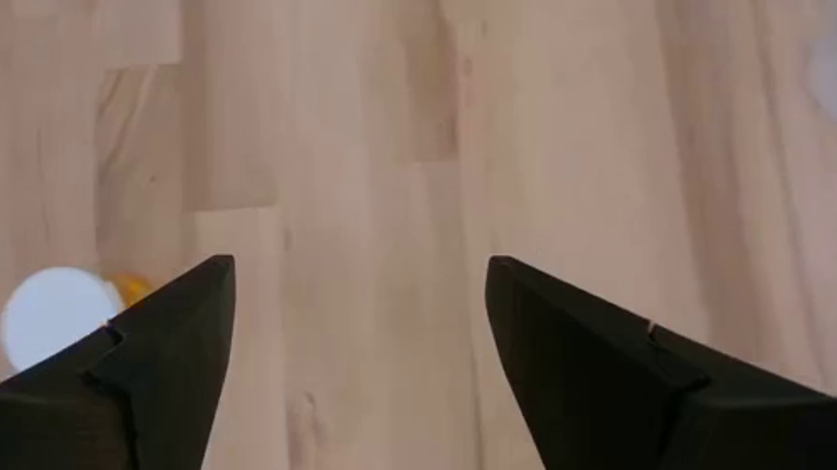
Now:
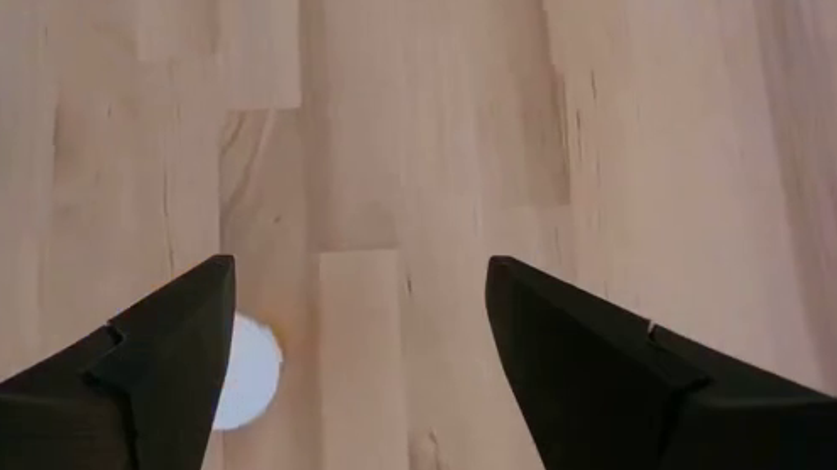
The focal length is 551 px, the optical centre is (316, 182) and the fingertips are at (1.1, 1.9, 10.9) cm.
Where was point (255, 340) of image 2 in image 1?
[90, 293]
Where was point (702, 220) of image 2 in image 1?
[592, 167]
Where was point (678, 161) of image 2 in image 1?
[570, 107]
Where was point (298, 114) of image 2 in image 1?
[178, 70]
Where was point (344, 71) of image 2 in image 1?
[225, 26]
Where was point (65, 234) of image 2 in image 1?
out of view
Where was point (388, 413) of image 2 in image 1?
[265, 374]
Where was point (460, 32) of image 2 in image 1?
out of view
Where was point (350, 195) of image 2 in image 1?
[229, 152]
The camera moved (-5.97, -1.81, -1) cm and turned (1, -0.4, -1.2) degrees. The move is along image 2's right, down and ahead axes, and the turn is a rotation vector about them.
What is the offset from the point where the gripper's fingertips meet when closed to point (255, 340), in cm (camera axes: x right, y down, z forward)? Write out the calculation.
In image 1: (90, 293)
Lens distortion: small
With the camera's turn undone = (90, 293) rotated by (-1, 0.4, 1.2) degrees = (91, 298)
Disparity in x = 91 − 255 = -164 px
Pixels from centre = 91 − 316 = -225 px
Depth = (focal length × move right − pixels from centre × move ahead) ÷ disparity = (551 × (-5.97) − (-225) × (-1)) ÷ (-164) = (-3289.47 − 225) ÷ (-164) = -3514.47 ÷ (-164) = 21.4 cm
Right of the camera = (x − centre x) × depth ÷ focal length = (255 − 316) × 21.4 ÷ 551 = -2.4 cm
Down from the camera = (y − centre y) × depth ÷ focal length = (340 − 182) × 21.4 ÷ 551 = 6.1 cm
From the fingertips = (right, down, depth) − fingertips = (-2.4, 6.1, 21.4) − (1.1, 1.9, 10.9) = (-3.5, 4.2, 10.5) cm
Would the fingertips close on that exact spot? no
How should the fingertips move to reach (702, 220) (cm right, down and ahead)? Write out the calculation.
In image 1: (592, 167)
Lens distortion: small
With the camera's turn undone = (592, 167) rotated by (-1, 0.4, 1.2) degrees = (597, 182)
Disparity in x = 597 − 702 = -105 px
Pixels from centre = 597 − 316 = 281 px
Depth = (focal length × move right − pixels from centre × move ahead) ÷ disparity = (551 × (-5.97) − 281 × (-1)) ÷ (-105) = (-3289.47 − (-281)) ÷ (-105) = -3008.47 ÷ (-105) = 28.7 cm
Right of the camera ≈ 20.4 cm
Down from the camera ≈ 2.0 cm
From the fingertips = (right, down, depth) − fingertips = (20.4, 2.0, 28.7) − (1.1, 1.9, 10.9) = (19.3, 0.1, 17.8) cm
Would the fingertips close on that exact spot? no
